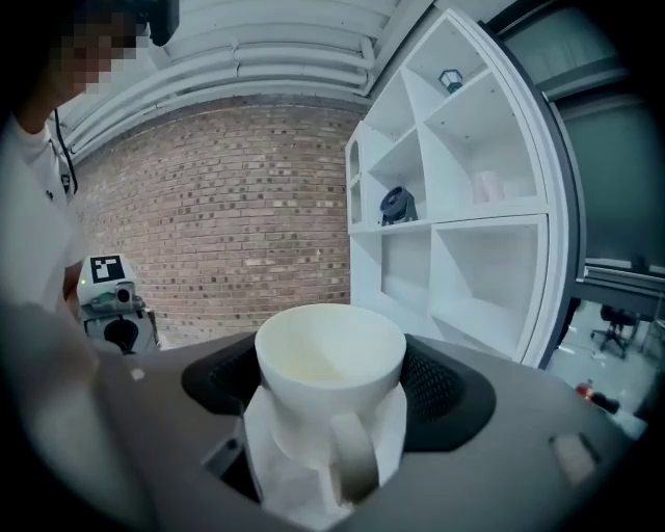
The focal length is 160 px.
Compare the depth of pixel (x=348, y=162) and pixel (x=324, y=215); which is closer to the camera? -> pixel (x=348, y=162)
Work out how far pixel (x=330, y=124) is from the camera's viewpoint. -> about 1075 mm
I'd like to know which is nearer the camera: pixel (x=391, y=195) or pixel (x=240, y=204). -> pixel (x=391, y=195)
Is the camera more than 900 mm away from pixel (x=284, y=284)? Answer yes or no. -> yes
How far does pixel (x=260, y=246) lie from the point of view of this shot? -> about 1071 mm
